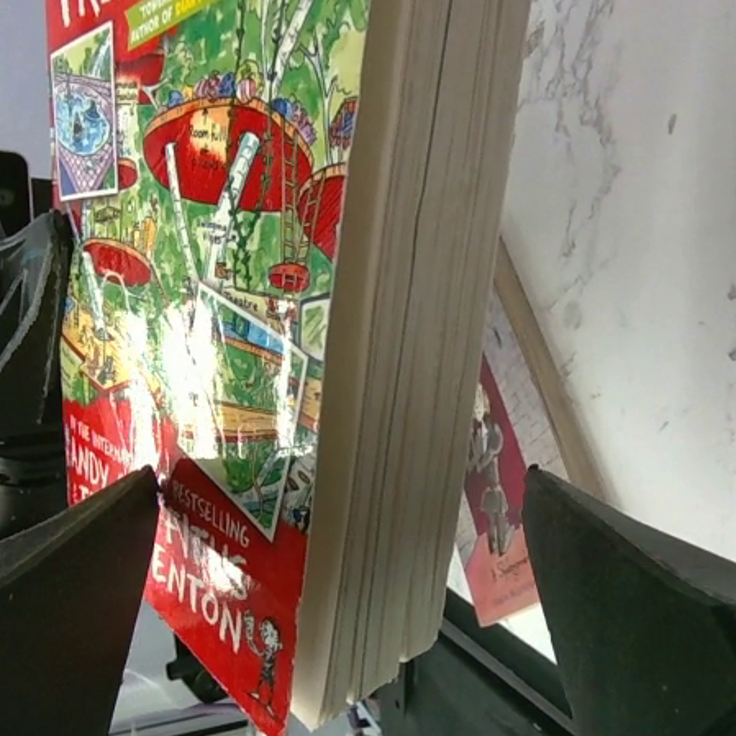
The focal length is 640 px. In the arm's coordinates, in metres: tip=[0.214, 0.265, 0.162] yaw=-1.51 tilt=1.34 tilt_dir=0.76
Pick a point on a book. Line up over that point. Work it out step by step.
Book: at (282, 258)
Going straight down, the gripper lands at: (339, 484)
Gap right in the picture ≈ 0.034 m (as if seen from straight overhead; perspective puts the point's pixel left of the landing spot)
Gap up in the picture ≈ 0.045 m
Picture right, in the arm's axes = (cos(yaw), sin(yaw)) = (cos(-1.51), sin(-1.51)) = (0.061, -0.998)
Picture up, in the arm's axes = (-sin(yaw), cos(yaw)) = (0.998, 0.061)
Move = gap right · picture right + gap up · picture up = 0.034 · (0.061, -0.998) + 0.045 · (0.998, 0.061) = (0.047, -0.031) m
Goal = tip + move = (0.214, 0.265) + (0.047, -0.031) = (0.261, 0.234) m
Length of the move = √(0.047² + (-0.031)²) = 0.056 m
Lined up to begin with (within 0.02 m)? 0.056 ≥ 0.02, so no
